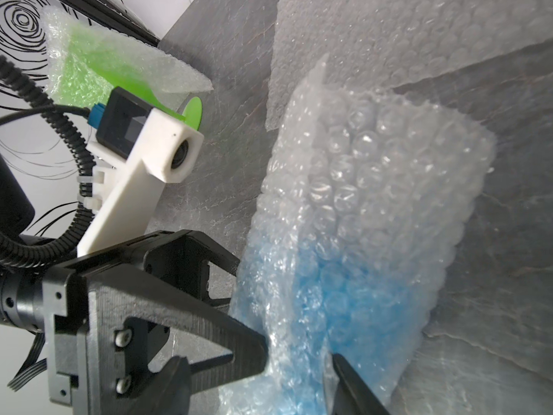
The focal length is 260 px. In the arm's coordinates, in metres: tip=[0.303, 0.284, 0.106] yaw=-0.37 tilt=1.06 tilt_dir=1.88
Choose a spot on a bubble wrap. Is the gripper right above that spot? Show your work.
Bubble wrap: pixel (394, 38)
Going straight down, the gripper lands at: (287, 361)
Gap right in the image: about 0.040 m
Gap up in the image: about 0.183 m
Image right, in the arm's axes = (cos(yaw), sin(yaw)) = (cos(-0.37), sin(-0.37)) = (0.932, -0.362)
Image up, in the arm's axes = (-sin(yaw), cos(yaw)) = (0.362, 0.932)
Move = gap right * image right + gap up * image up = 0.040 * (0.932, -0.362) + 0.183 * (0.362, 0.932) = (0.104, 0.156) m
Goal = tip + move = (0.303, 0.284) + (0.104, 0.156) = (0.407, 0.440) m
Length of the move = sqrt(0.104^2 + 0.156^2) = 0.187 m
Lined up (within 0.02 m)? 0.187 >= 0.02, so no
